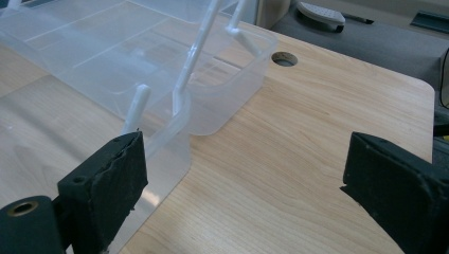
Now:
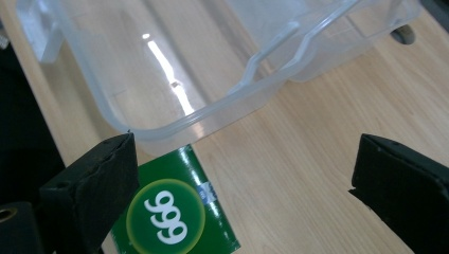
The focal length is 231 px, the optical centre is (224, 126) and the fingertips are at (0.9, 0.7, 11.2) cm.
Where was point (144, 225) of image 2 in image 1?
out of view
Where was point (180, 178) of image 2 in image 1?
out of view
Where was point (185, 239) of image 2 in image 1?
out of view
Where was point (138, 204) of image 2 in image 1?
out of view
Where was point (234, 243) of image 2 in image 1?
out of view
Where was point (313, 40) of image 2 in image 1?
[183, 92]
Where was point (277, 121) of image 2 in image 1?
[208, 178]
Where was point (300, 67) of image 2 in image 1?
[184, 120]
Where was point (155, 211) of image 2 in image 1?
out of view
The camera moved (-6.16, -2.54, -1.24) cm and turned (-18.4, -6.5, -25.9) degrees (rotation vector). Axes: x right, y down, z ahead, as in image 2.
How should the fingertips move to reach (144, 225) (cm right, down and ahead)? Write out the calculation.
In image 1: out of view, so can't triangulate
Depth by eye ≈ 15.8 cm
Right of the camera = (x - centre x) × depth / focal length = (144 - 224) × 15.8 / 231 = -5.5 cm
Down from the camera = (y - centre y) × depth / focal length = (225 - 126) × 15.8 / 231 = 6.8 cm
Offset = (right, down, depth) - fingertips = (-5.5, 6.8, 15.8) - (0.9, 0.7, 11.2) = (-6.4, 6.1, 4.6) cm
Between the fingers? no
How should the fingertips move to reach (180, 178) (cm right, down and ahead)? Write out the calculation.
In image 1: out of view, so can't triangulate
Depth by eye ≈ 17.2 cm
Right of the camera = (x - centre x) × depth / focal length = (180 - 224) × 17.2 / 231 = -3.3 cm
Down from the camera = (y - centre y) × depth / focal length = (178 - 126) × 17.2 / 231 = 3.9 cm
Offset = (right, down, depth) - fingertips = (-3.3, 3.9, 17.2) - (0.9, 0.7, 11.2) = (-4.2, 3.2, 6.0) cm
Between the fingers? no
